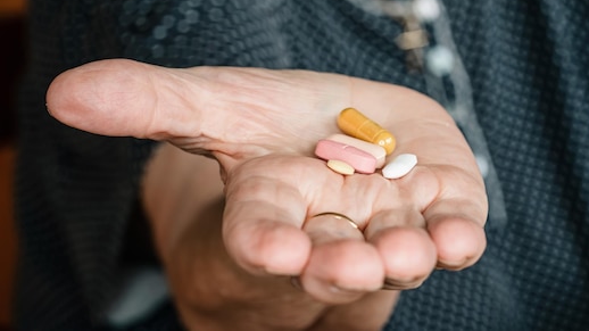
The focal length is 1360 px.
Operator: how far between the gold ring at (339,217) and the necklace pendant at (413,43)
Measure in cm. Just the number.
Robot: 23.2
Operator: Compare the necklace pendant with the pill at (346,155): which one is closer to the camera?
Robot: pill
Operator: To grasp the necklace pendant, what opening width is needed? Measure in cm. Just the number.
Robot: 1.5
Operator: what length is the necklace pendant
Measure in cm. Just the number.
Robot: 2.5
